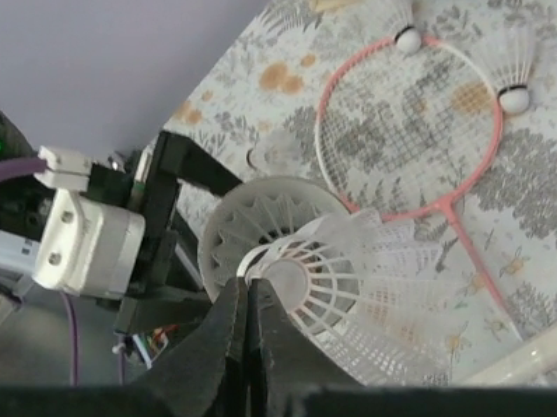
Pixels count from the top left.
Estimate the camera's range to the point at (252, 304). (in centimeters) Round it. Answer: 12 centimeters
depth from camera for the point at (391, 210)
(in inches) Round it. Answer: 23 inches
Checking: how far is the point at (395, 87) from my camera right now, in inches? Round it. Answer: 25 inches
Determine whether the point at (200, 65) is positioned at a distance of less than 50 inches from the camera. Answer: Yes
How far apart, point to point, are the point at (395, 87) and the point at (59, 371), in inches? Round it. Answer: 24 inches
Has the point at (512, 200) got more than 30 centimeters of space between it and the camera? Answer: Yes
